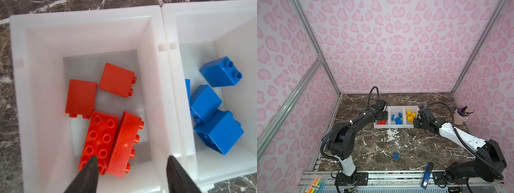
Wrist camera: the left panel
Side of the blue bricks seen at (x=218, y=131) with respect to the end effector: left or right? I'm going with right.
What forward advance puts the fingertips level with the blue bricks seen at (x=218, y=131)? 60 mm more.
